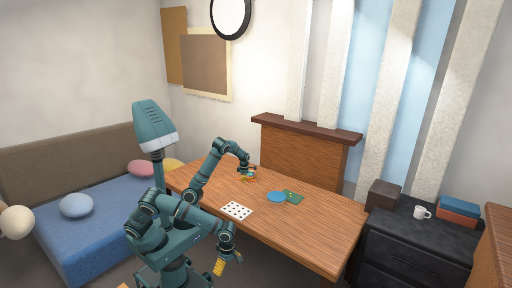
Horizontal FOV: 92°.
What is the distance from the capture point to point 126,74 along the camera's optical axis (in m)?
3.296

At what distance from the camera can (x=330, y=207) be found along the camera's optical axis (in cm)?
199.6

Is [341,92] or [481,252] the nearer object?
[481,252]

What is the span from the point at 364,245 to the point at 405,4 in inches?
67.61

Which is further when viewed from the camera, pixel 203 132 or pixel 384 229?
pixel 203 132

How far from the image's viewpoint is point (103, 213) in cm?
254.9

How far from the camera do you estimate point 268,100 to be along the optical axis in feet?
9.105

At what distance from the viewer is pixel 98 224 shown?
2.393m

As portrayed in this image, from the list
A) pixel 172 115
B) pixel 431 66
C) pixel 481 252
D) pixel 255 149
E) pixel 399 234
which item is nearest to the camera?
pixel 481 252

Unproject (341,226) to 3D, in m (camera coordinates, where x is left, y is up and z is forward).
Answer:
(-0.619, -0.597, 1.786)

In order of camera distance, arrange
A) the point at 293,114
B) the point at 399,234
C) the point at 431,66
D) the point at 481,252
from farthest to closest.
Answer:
the point at 293,114 → the point at 431,66 → the point at 399,234 → the point at 481,252

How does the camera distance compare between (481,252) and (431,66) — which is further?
(431,66)

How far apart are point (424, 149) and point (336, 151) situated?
653 millimetres

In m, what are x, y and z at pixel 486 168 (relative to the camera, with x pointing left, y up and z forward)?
(-1.668, -0.177, 1.786)

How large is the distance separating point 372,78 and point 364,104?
8.70 inches

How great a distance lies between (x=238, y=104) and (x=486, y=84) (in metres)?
2.260

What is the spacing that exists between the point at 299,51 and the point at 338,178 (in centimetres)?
122.5

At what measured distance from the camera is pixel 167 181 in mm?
2308

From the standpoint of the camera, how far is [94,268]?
2.179 metres

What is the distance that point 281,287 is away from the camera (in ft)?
7.230

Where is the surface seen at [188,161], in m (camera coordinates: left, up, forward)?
(1.115, -0.289, 4.078)

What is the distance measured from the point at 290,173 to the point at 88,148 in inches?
95.61

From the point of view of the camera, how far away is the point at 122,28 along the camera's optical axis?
312.2 cm
